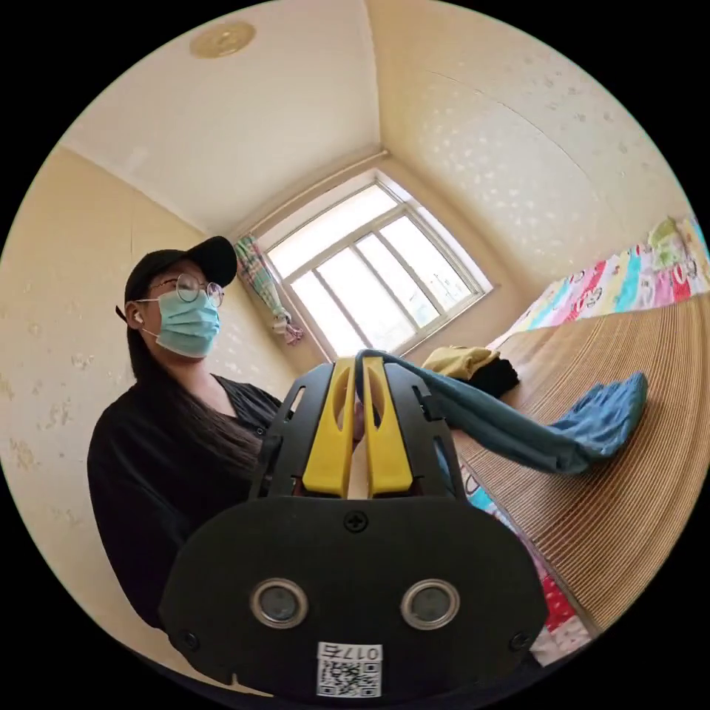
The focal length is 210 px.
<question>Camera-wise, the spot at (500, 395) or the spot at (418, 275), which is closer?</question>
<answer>Looks like the spot at (500, 395).</answer>
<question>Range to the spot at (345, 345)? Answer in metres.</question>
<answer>2.25 meters.</answer>
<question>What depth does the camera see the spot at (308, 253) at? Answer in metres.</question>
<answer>2.33 meters from the camera.</answer>
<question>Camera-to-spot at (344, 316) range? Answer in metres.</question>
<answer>About 2.25 meters from the camera.</answer>
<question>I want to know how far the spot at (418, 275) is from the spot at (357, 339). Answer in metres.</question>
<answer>Approximately 0.99 meters.</answer>
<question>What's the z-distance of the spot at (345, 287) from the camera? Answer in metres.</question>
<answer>Estimated at 2.26 meters.</answer>
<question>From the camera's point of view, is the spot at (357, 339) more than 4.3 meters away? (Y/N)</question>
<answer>N</answer>
